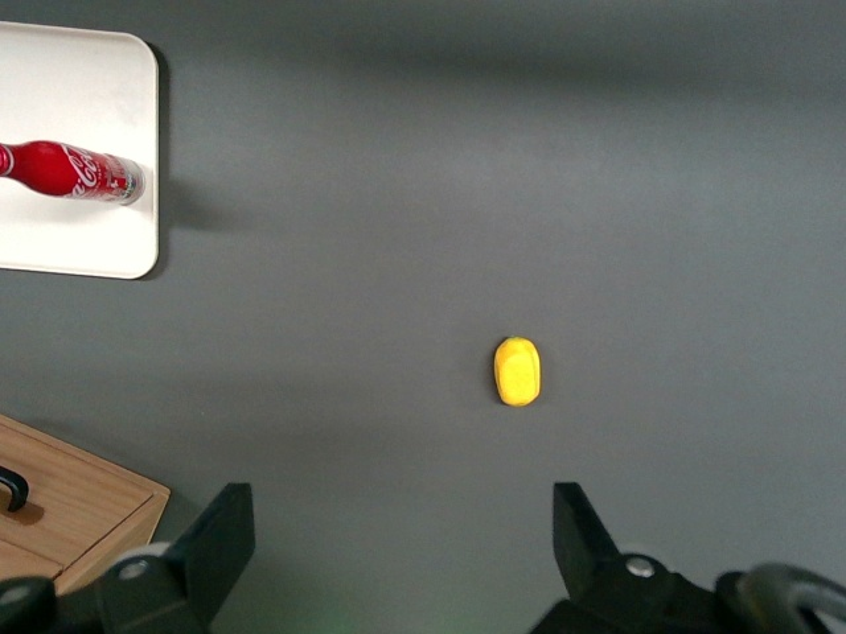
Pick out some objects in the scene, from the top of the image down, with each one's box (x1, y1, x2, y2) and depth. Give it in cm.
white tray: [0, 21, 159, 279], 56.0 cm
red Coca-Cola bottle: [0, 140, 144, 205], 44.4 cm
yellow computer mouse: [494, 337, 541, 407], 57.0 cm
wooden drawer box: [0, 415, 169, 593], 53.7 cm

